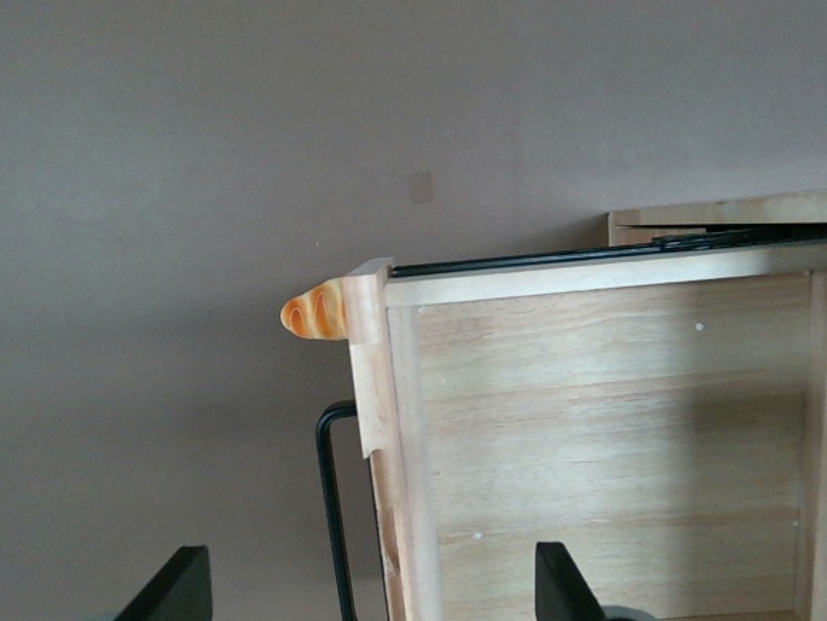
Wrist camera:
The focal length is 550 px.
In this camera frame, the fingers aim at the black slide rail @ (592, 254) once they move up.
In this camera frame, the fingers aim at the slim black bar handle @ (338, 527) once they move down.
Taken left-right from the claw, the slim black bar handle @ (338, 527) is located 1.3 inches left.
Measured left/right from the fingertips, the black slide rail @ (592, 254) sits 4.5 inches right.
Along the tool axis, the slim black bar handle @ (338, 527) sits beyond the tool tip by 6.6 inches.
